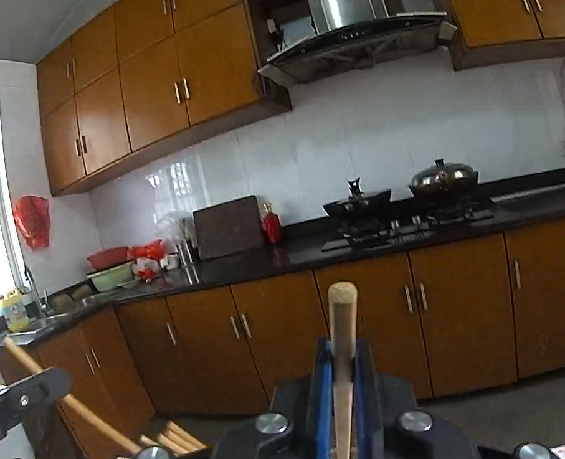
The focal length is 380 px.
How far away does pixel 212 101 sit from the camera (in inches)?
69.22

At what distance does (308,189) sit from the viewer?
205.6 centimetres

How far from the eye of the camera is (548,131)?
1.587m

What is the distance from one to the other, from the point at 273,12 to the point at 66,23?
1.496 m

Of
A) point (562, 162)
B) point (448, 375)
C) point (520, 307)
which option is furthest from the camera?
point (562, 162)

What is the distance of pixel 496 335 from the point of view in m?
1.316

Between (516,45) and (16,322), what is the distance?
2.865 m

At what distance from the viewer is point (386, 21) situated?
4.446 feet

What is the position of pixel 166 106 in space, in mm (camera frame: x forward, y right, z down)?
(1846, -609, -629)

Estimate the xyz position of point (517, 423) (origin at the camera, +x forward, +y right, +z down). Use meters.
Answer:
(1.121, 0.876, 0.741)

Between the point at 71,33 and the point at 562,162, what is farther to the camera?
the point at 71,33

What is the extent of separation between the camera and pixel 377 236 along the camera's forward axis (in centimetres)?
154.7

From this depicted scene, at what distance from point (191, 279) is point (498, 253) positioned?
135.8 cm

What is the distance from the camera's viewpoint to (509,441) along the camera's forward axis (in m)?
1.048

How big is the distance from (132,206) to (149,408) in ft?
4.309

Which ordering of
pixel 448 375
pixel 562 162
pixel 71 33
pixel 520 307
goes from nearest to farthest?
pixel 520 307 < pixel 448 375 < pixel 562 162 < pixel 71 33

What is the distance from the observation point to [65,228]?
233.3 centimetres

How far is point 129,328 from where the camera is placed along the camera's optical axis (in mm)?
1901

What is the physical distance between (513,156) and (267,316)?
57.10 inches

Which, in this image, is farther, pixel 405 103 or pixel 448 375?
pixel 405 103

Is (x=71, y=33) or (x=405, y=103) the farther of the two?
(x=71, y=33)

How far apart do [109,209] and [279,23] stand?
1686 millimetres

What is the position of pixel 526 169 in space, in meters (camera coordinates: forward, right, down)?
(1.661, 1.234, -0.331)
